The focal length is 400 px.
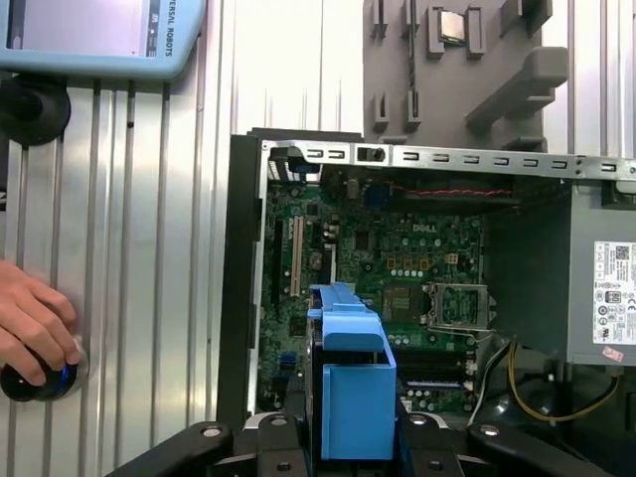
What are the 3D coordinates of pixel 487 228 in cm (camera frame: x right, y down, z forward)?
(19.1, -1.7, 43.6)

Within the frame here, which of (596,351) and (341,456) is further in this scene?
(596,351)

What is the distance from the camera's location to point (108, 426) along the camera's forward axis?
1.446 feet

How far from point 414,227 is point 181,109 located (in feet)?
0.986

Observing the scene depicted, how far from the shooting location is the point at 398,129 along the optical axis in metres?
0.453

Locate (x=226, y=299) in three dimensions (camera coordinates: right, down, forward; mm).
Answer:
(-62, 39, 274)

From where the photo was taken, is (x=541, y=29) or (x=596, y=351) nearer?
(x=596, y=351)

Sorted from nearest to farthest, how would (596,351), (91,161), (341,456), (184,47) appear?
1. (341,456)
2. (596,351)
3. (184,47)
4. (91,161)

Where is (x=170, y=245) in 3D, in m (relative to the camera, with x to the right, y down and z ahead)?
(-0.166, 0.003, 0.450)

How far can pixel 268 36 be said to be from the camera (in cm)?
46.2

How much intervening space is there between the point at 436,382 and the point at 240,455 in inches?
14.41

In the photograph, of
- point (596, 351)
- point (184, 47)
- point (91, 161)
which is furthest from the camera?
point (91, 161)

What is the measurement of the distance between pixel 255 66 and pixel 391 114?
168mm

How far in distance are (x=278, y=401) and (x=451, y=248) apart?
24.8cm

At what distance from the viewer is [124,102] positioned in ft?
1.495

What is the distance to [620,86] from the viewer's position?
1.535ft

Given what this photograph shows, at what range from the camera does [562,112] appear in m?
0.464

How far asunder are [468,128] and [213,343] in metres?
0.383

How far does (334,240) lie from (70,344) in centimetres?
30.0

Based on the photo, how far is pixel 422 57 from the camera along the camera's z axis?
1.495ft

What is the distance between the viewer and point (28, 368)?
376mm

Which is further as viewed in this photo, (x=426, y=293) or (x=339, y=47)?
(x=339, y=47)

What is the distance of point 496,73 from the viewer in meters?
0.456
